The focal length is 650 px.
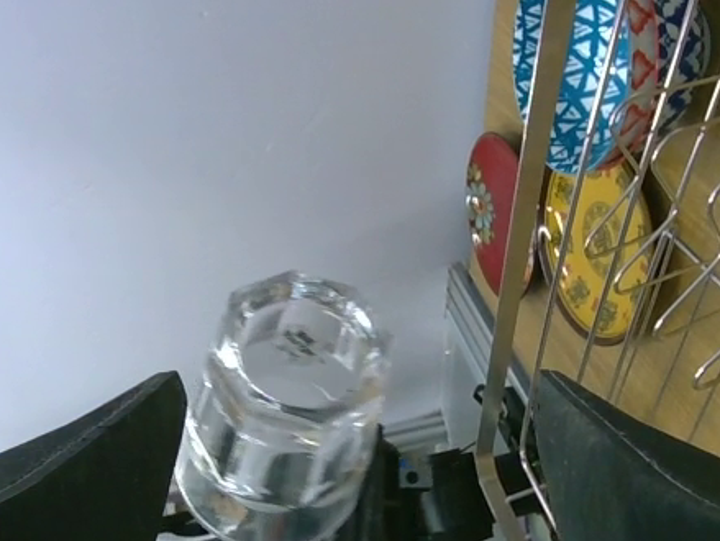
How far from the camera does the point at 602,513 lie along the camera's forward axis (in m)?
0.096

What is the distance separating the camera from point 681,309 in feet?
1.264

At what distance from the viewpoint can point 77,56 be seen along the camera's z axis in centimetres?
57.1

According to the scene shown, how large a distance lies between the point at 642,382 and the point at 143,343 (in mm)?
567

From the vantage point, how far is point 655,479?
0.080 meters

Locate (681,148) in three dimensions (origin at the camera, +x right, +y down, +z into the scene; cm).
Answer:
(18.4, -7.0, 36.3)

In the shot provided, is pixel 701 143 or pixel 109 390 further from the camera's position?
pixel 109 390

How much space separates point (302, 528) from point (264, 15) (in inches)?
19.84

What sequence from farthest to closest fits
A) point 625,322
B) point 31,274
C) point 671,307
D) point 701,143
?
point 31,274
point 625,322
point 671,307
point 701,143

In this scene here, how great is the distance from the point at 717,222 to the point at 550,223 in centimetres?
17.5

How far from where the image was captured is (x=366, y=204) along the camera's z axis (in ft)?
2.399

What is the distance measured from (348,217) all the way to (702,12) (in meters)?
0.462

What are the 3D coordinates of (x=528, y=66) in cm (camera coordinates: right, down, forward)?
(10.2, -12.3, 39.1)

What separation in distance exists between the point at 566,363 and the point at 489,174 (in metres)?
0.194

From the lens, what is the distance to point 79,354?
2.506 feet

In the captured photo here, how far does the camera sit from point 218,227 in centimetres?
70.5

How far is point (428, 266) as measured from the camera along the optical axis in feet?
2.660

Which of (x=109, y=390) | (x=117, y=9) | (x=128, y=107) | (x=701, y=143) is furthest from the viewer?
(x=109, y=390)

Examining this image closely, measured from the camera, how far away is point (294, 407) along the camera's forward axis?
0.161 metres

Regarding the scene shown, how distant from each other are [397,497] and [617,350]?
0.862 feet

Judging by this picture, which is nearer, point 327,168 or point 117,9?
point 117,9

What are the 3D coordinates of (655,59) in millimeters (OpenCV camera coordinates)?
(135, -96, 291)

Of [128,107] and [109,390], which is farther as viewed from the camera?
[109,390]
